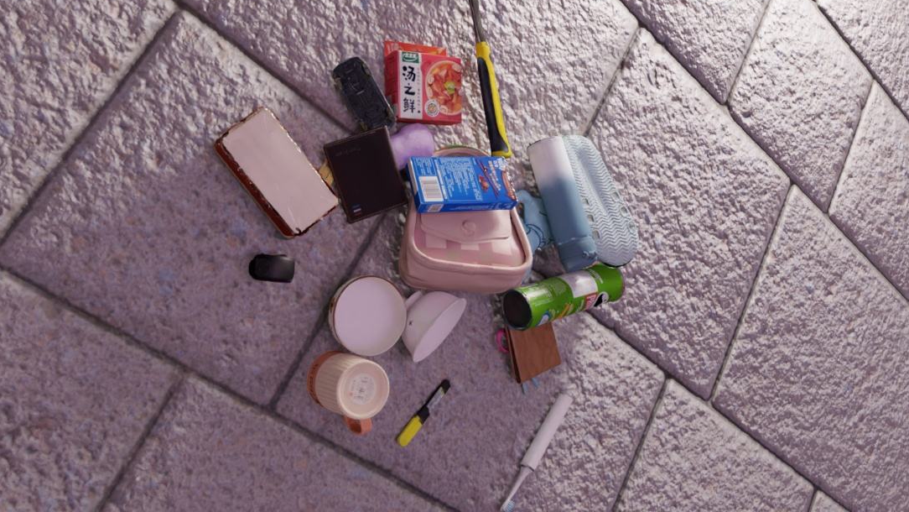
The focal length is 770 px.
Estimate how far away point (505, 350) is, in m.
1.272
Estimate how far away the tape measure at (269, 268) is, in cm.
103.9
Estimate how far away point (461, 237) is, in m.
1.130
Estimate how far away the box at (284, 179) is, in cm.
102.9
